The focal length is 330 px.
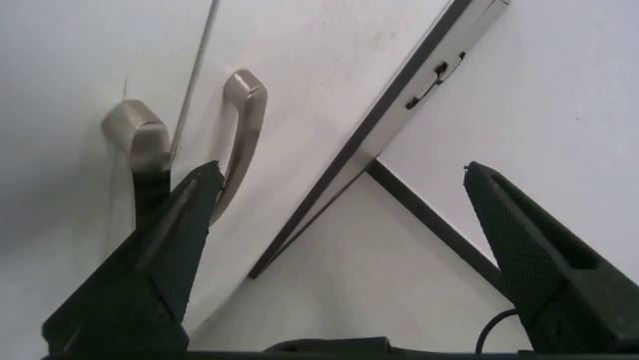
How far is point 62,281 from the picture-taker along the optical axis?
0.156 meters

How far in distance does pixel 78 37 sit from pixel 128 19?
1.8 cm

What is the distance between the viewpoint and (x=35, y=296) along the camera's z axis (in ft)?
0.477

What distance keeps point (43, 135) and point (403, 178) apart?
4.343ft

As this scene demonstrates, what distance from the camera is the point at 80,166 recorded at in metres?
0.129

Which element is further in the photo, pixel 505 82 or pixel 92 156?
pixel 505 82

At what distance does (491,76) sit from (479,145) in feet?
0.983

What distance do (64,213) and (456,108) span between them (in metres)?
1.465

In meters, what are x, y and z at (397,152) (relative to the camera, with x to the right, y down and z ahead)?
(0.336, -0.131, 1.337)

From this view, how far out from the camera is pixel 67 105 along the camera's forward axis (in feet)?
0.365

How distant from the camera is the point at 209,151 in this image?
204 millimetres

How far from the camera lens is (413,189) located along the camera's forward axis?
1.342 meters

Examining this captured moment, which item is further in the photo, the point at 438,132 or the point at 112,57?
the point at 438,132

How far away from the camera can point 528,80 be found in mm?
1193

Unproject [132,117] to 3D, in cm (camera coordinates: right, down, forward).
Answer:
(-7.0, -2.6, 12.4)

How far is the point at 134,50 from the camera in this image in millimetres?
121

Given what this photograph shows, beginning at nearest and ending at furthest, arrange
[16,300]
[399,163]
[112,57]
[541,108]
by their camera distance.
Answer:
[112,57], [16,300], [541,108], [399,163]

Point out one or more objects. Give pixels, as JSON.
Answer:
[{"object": "door handles", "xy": [243, 119]}]
